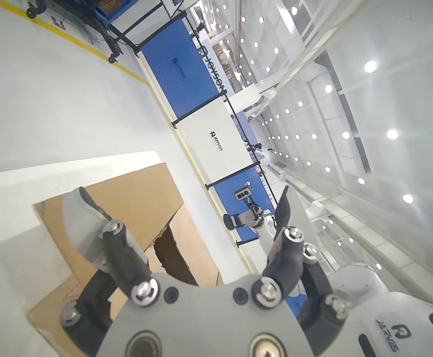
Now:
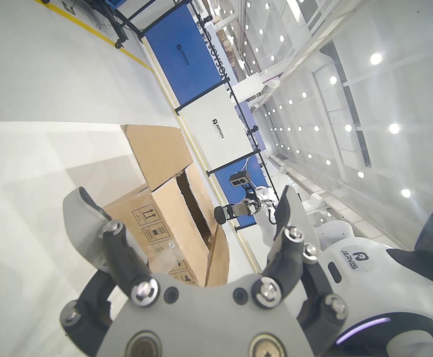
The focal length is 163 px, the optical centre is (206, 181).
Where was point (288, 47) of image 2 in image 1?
[283, 58]
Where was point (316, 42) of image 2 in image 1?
[310, 52]
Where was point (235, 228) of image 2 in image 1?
[237, 243]
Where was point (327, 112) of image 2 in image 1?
[324, 120]
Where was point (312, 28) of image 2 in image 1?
[305, 39]
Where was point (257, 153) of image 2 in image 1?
[256, 165]
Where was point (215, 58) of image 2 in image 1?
[211, 71]
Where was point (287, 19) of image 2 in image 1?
[281, 32]
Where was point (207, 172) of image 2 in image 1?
[206, 186]
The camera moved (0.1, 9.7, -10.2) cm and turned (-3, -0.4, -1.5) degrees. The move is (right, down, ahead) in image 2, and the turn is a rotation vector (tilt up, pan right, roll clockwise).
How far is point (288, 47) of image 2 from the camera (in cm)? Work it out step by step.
Same point in image 1: (283, 58)
Lens distortion: too large to triangulate
Estimated depth ≈ 496.9 cm
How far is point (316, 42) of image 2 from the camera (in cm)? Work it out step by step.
Same point in image 1: (310, 52)
Lens distortion: too large to triangulate
Estimated depth ≈ 375.7 cm
